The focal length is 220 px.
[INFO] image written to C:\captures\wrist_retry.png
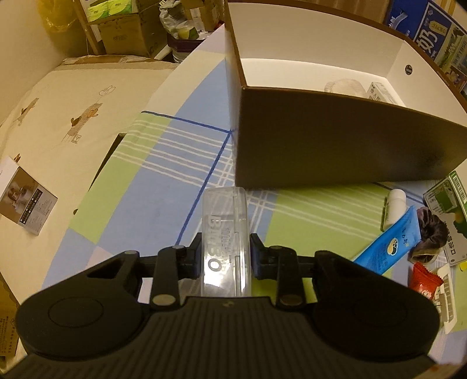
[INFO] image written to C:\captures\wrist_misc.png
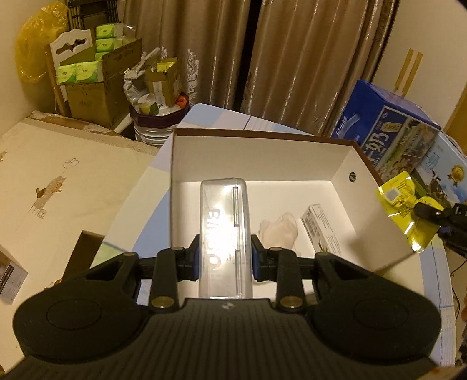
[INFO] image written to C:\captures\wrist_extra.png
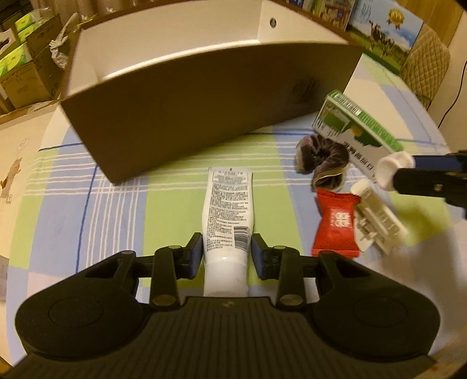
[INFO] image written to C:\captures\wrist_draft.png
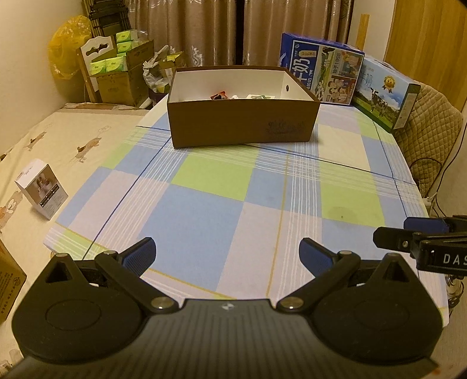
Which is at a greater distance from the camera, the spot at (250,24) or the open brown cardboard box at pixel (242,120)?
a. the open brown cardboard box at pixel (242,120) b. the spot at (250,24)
b. the spot at (250,24)
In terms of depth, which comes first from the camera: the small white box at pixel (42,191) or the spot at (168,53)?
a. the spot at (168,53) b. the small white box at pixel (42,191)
b. the small white box at pixel (42,191)
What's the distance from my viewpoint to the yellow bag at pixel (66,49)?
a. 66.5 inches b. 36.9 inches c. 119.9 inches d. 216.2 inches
b. 36.9 inches
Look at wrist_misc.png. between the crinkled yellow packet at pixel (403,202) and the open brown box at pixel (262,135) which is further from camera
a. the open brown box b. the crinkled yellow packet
a. the open brown box
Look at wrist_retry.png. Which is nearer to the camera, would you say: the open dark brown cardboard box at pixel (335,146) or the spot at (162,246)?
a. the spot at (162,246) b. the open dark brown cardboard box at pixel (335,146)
b. the open dark brown cardboard box at pixel (335,146)
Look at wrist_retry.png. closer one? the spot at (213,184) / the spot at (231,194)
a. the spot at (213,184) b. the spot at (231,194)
b. the spot at (231,194)
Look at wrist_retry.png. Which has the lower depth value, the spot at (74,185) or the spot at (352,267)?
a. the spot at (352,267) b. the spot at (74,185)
a. the spot at (352,267)
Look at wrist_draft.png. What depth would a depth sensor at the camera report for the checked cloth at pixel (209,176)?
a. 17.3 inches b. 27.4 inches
a. 17.3 inches
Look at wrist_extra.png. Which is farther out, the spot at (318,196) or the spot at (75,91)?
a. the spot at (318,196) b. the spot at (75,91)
a. the spot at (318,196)
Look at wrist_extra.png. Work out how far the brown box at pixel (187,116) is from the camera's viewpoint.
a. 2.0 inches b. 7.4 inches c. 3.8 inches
b. 7.4 inches
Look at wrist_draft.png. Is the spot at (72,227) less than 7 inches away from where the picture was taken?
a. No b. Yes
a. No
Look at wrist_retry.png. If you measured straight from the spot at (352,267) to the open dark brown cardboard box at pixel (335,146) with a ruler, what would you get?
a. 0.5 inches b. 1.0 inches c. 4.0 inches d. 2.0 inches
c. 4.0 inches
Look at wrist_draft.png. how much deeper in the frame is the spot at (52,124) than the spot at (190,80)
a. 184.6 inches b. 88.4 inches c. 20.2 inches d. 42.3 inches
c. 20.2 inches
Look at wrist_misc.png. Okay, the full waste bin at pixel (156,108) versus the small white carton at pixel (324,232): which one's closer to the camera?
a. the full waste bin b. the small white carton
b. the small white carton
